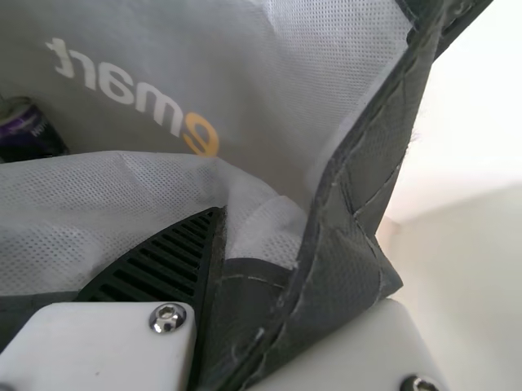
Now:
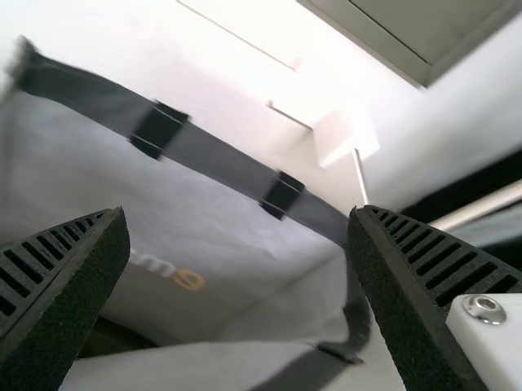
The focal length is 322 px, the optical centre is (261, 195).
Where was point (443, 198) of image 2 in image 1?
out of view
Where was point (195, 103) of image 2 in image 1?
[490, 54]
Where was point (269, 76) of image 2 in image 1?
out of view
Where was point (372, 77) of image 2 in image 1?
out of view
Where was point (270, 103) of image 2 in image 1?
out of view
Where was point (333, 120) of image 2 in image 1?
out of view
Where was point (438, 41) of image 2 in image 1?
out of view
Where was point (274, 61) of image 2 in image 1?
out of view
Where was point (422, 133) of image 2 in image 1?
out of view
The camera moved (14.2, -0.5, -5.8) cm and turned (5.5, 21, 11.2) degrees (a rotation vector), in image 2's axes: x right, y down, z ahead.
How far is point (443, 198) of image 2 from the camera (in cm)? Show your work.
In image 1: out of view, so can't triangulate
Depth by eye ≈ 54.0 cm
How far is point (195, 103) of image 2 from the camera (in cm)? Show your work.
In image 1: (490, 54)
Lens distortion: small
With the camera's turn undone = (490, 54) rotated by (-5.5, -21, -11.2) degrees = (318, 83)
Shift in x = 318 − 195 = 123 px
Pixels from centre = 318 − 261 = 57 px
Depth = (focal length × move right − pixels from centre × move ahead) ÷ shift = (322 × 14.2 − 57 × (-5.8)) ÷ 123 = (4572.4 − (-330.6)) ÷ 123 = 4903 ÷ 123 = 39.9 cm
